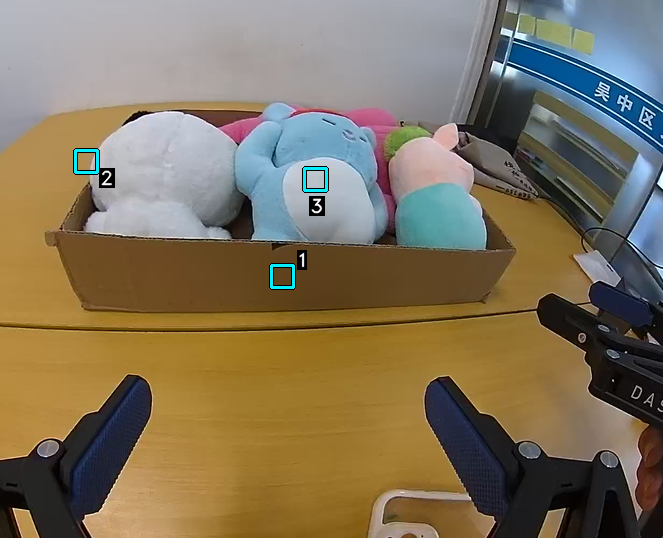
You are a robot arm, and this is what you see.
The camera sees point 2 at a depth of 439 mm.
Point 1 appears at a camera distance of 262 mm.
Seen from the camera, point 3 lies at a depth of 276 mm.
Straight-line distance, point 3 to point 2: 448 mm.
